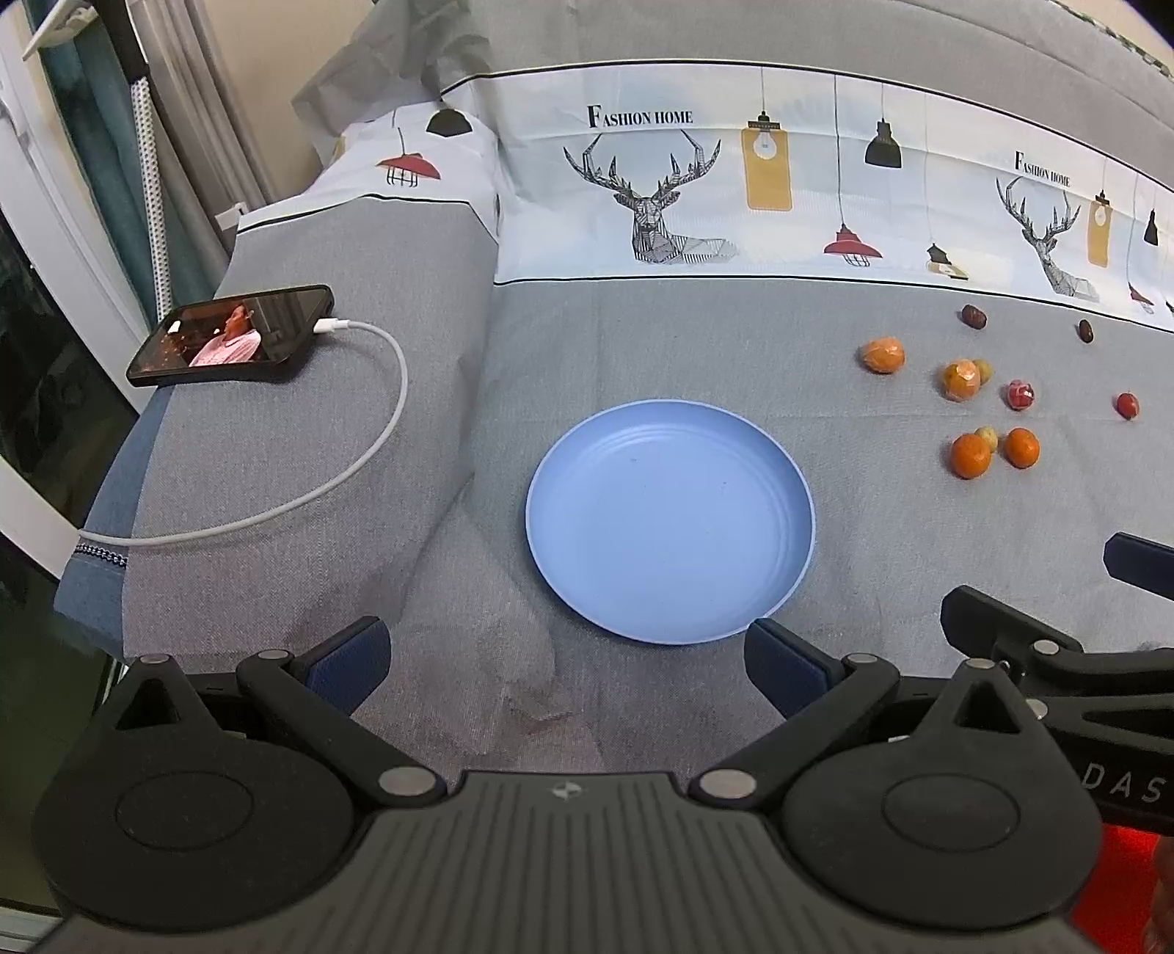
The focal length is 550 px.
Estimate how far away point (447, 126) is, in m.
0.535
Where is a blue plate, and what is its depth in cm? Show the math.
Pixel: (670, 521)
Edges: (526, 522), (814, 522)
Apparent size = 814 - 526 = 288 px
Real size ≈ 19.9 cm
Distance = focal length * real size / apparent size = 550 * 19.9 / 288 = 38.0 cm
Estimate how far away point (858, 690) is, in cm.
8.0
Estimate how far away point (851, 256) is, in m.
0.557
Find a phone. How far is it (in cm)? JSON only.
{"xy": [254, 336], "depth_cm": 29.0}
